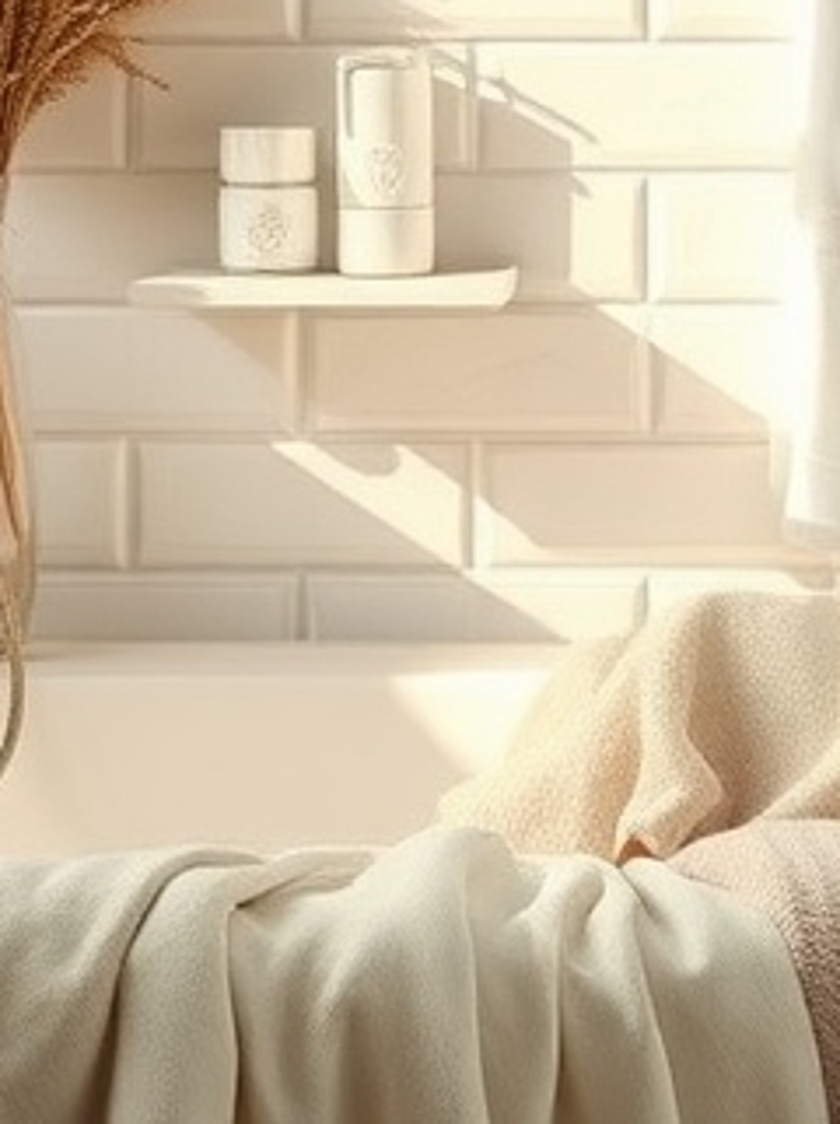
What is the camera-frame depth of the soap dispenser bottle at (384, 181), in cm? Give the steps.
Edge pixels: (384, 55), (384, 279)
Real span across the view ≈ 21.7 cm
Span in the image = 279 - 55 = 224 px
Focal length ≈ 3620 px
Depth = focal length * real span / span in the image = 3620 * 21.7 / 224 = 350.7 cm
